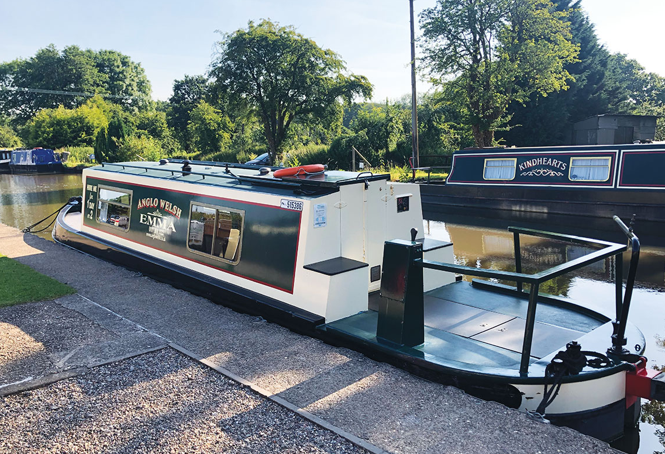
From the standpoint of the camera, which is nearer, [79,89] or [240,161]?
[240,161]

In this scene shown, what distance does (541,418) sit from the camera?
3.85 m

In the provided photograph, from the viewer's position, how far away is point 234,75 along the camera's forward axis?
2796 cm

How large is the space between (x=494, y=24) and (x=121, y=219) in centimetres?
1991

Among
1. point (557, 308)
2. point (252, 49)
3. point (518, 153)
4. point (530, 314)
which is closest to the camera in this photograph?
point (530, 314)

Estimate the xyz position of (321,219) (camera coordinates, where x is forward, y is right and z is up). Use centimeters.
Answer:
(572, -12, 8)

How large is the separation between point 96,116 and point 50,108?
57.1 feet

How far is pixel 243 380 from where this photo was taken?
14.7 ft

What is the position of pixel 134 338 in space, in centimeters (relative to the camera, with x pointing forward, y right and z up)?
(553, -217, -122)

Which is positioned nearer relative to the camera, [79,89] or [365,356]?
[365,356]

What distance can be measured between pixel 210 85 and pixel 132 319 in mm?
24764

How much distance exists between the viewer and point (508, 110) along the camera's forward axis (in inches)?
1114

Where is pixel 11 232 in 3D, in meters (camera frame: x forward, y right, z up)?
(12.65, -8.06, -0.13)

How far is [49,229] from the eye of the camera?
14503 mm

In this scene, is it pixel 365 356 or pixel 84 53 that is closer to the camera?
pixel 365 356

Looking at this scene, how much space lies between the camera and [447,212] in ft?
58.8

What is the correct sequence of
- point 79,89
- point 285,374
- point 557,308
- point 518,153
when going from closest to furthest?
point 285,374 → point 557,308 → point 518,153 → point 79,89

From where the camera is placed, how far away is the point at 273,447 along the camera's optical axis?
3531 mm

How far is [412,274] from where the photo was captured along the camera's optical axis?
4.59 m

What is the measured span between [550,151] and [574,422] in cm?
1340

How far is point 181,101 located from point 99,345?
4385cm

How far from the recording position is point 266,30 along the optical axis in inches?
1089

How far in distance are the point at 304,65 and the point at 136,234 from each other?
68.7 ft
